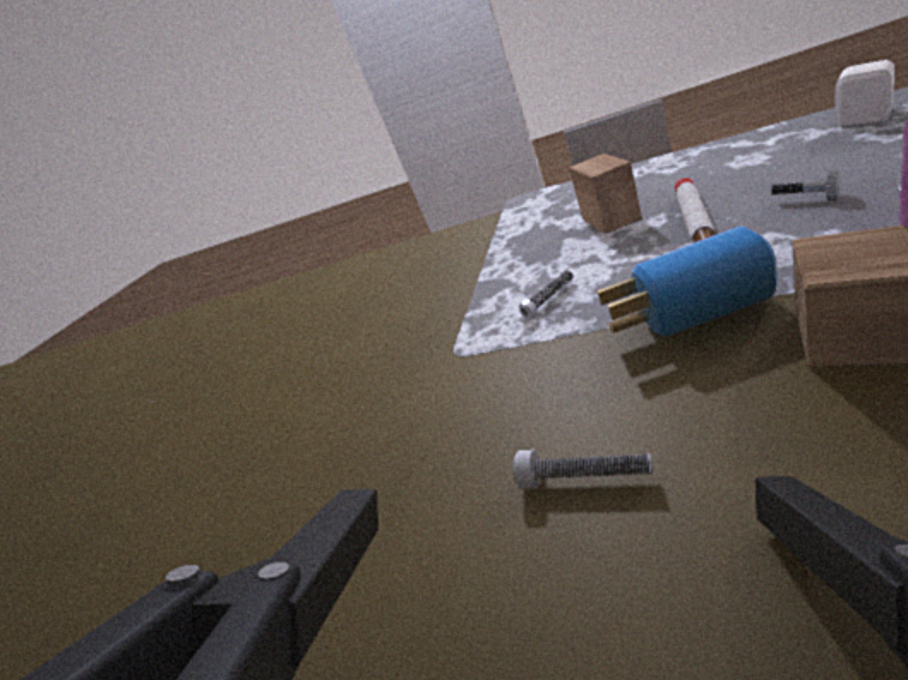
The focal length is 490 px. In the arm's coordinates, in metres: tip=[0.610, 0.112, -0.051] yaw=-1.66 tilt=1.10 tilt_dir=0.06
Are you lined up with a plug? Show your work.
Plug: at (694, 283)
Spot straight below the gripper: (585, 553)
Gap right in the image ≈ 0.058 m
Gap up in the image ≈ 0.079 m
Image right, in the arm's axes = (cos(yaw), sin(yaw)) = (cos(-1.66), sin(-1.66)) = (-0.089, -0.996)
Image up, in the arm's axes = (-sin(yaw), cos(yaw)) = (0.996, -0.089)
Move = gap right * image right + gap up * image up = 0.058 * (-0.089, -0.996) + 0.079 * (0.996, -0.089) = (0.074, -0.065) m
Goal = tip + move = (0.610, 0.112) + (0.074, -0.065) = (0.684, 0.047) m
Distance to move = sqrt(0.074^2 + (-0.065)^2) = 0.098 m
Lined up (within 0.02 m)? 0.098 >= 0.02, so no
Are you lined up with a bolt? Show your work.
Bolt: at (574, 468)
Spot straight below the gripper: (585, 553)
Gap right in the image ≈ 0.002 m
Gap up in the image ≈ 0.021 m
Image right, in the arm's axes = (cos(yaw), sin(yaw)) = (cos(-1.66), sin(-1.66)) = (-0.089, -0.996)
Image up, in the arm's axes = (-sin(yaw), cos(yaw)) = (0.996, -0.089)
Move = gap right * image right + gap up * image up = 0.002 * (-0.089, -0.996) + 0.021 * (0.996, -0.089) = (0.021, -0.004) m
Goal = tip + move = (0.610, 0.112) + (0.021, -0.004) = (0.631, 0.108) m
Distance to move = sqrt(0.021^2 + (-0.004)^2) = 0.021 m
Lined up (within 0.02 m)? 0.021 >= 0.02, so no
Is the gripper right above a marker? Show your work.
Marker: at (694, 211)
Spot straight below the gripper: (585, 553)
Gap right in the image ≈ 0.086 m
Gap up in the image ≈ 0.164 m
Image right, in the arm's axes = (cos(yaw), sin(yaw)) = (cos(-1.66), sin(-1.66)) = (-0.089, -0.996)
Image up, in the arm's axes = (-sin(yaw), cos(yaw)) = (0.996, -0.089)
Move = gap right * image right + gap up * image up = 0.086 * (-0.089, -0.996) + 0.164 * (0.996, -0.089) = (0.156, -0.100) m
Goal = tip + move = (0.610, 0.112) + (0.156, -0.100) = (0.766, 0.012) m
Distance to move = sqrt(0.156^2 + (-0.100)^2) = 0.185 m
Lined up (within 0.02 m)? 0.185 >= 0.02, so no
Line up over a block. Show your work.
Block: at (866, 298)
Spot straight below the gripper: (585, 553)
Gap right in the image ≈ 0.095 m
Gap up in the image ≈ 0.042 m
Image right, in the arm's axes = (cos(yaw), sin(yaw)) = (cos(-1.66), sin(-1.66)) = (-0.089, -0.996)
Image up, in the arm's axes = (-sin(yaw), cos(yaw)) = (0.996, -0.089)
Move = gap right * image right + gap up * image up = 0.095 * (-0.089, -0.996) + 0.042 * (0.996, -0.089) = (0.033, -0.098) m
Goal = tip + move = (0.610, 0.112) + (0.033, -0.098) = (0.643, 0.014) m
Distance to move = sqrt(0.033^2 + (-0.098)^2) = 0.103 m
Lined up already (within 0.02 m)? 0.103 >= 0.02, so no
